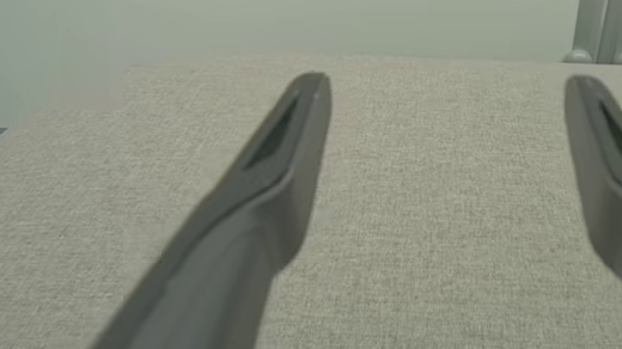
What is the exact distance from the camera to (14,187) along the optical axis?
1.246ft

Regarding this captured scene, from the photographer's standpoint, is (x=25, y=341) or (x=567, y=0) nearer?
(x=25, y=341)

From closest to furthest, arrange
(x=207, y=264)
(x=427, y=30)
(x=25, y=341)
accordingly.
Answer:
1. (x=207, y=264)
2. (x=25, y=341)
3. (x=427, y=30)

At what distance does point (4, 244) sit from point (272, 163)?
0.960 ft

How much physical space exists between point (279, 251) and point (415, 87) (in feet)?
1.140

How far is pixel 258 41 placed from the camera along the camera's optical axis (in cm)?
80.6

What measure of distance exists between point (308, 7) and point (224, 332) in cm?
72.8

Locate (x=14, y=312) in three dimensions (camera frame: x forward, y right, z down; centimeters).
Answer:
(29.7, -12.7, 5.8)

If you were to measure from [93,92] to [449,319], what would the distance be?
0.334 metres

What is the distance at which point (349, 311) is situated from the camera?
26.6 cm

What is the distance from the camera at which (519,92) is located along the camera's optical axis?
0.397m

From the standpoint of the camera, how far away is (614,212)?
76mm

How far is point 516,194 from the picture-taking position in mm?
306

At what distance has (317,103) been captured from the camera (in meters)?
0.097

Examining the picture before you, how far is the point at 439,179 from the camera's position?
1.055ft

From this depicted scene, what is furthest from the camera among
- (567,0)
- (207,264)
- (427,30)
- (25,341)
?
(427,30)

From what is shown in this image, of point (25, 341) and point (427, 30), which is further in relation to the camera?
point (427, 30)

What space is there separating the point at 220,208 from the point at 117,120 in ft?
1.199

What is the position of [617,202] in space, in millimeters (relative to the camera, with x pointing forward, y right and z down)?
(75, 41, 4)

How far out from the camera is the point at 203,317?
7.0 centimetres

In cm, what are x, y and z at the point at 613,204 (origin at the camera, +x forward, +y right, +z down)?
(7.6, 4.1, 0.5)

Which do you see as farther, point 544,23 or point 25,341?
point 544,23

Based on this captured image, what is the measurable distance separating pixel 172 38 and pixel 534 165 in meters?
0.629
